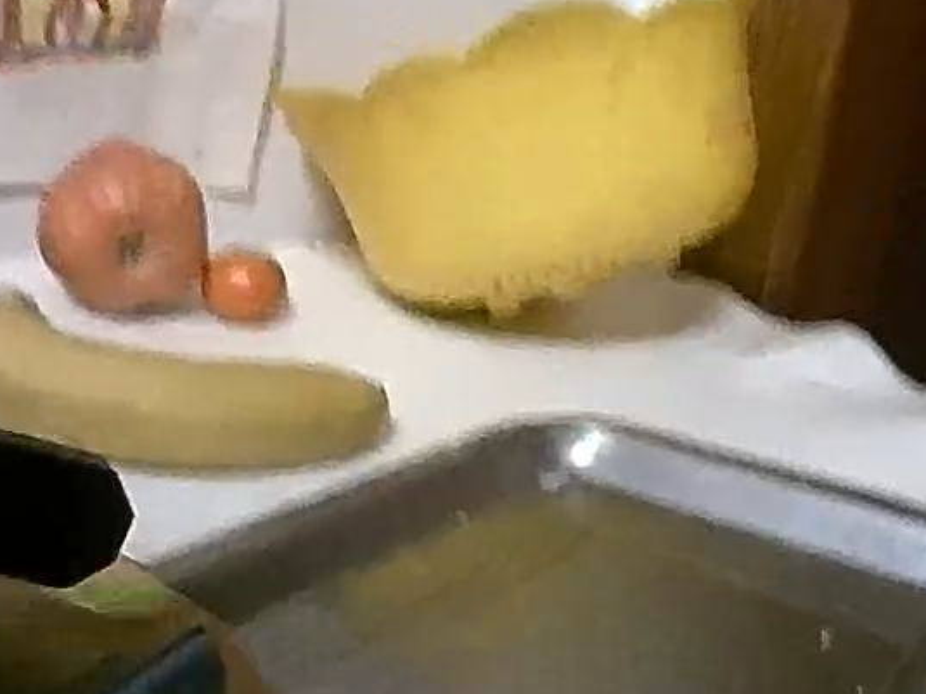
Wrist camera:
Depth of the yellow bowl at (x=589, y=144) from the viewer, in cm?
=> 47.0 centimeters or so.
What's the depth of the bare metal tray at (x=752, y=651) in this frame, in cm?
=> Depth: 32.2 centimeters.
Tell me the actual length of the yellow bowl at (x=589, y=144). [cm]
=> Roughly 16.7 centimeters at its longest.
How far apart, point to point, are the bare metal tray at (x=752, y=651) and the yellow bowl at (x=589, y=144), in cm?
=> That's roughly 21.5 centimeters.
